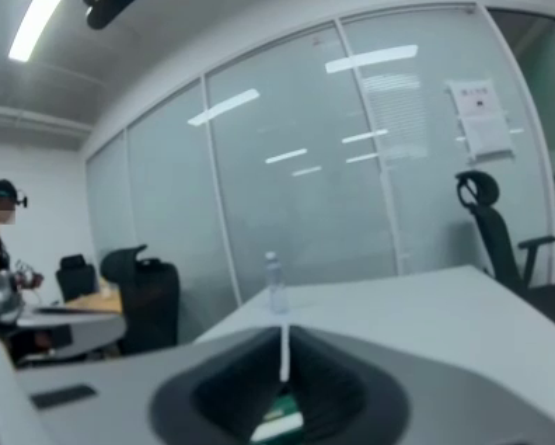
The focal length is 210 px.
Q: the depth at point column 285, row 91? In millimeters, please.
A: 1271
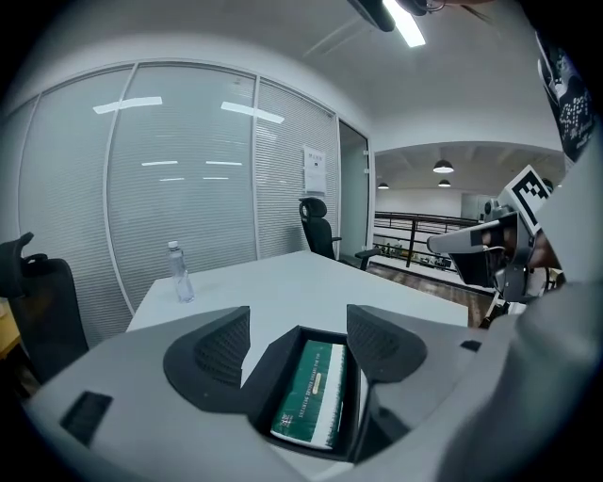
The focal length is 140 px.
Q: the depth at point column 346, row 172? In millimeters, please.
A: 2226
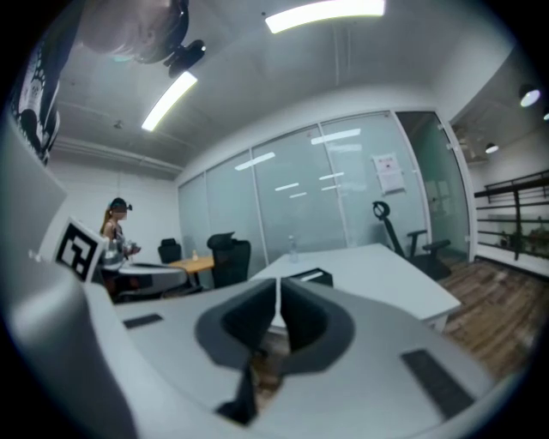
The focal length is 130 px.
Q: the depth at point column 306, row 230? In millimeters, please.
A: 1598
